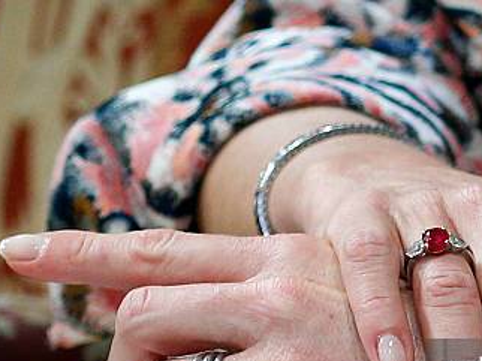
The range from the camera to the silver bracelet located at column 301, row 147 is 57 cm.
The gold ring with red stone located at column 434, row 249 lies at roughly 46 cm from the camera.
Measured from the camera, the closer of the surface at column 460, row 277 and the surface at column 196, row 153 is the surface at column 460, row 277.
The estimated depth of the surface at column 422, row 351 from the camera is 45 cm.
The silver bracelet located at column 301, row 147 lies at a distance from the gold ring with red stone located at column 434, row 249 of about 12 cm.
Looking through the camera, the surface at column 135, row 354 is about 46 cm away.
